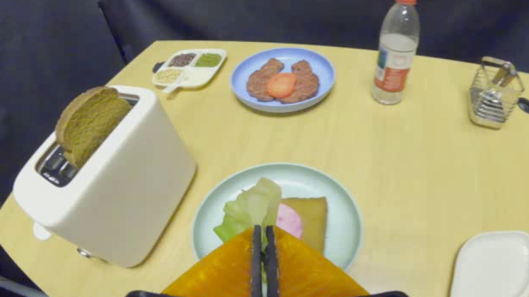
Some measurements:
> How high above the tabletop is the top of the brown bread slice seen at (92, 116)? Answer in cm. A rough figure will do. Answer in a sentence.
Its top is 22cm up.
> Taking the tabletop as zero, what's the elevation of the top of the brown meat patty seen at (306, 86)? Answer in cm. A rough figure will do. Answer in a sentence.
It reaches 2cm.
